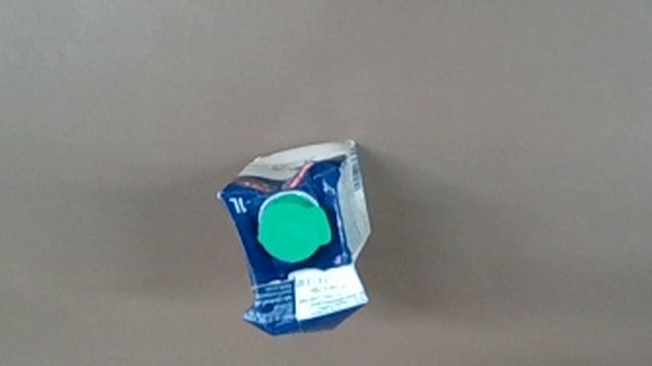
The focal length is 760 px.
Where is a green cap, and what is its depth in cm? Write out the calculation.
Pixel: (296, 229)
Edge pixels: (271, 199), (311, 254)
Apparent size = √((311 − 271)² + (254 − 199)²) = 68 px
Actual size ≈ 3.3 cm
Distance from the camera = focal length × actual size ÷ apparent size = 760 × 3.3 ÷ 68 = 36.9 cm
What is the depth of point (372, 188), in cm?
55.7
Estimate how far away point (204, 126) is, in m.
0.55
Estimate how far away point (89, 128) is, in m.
0.56
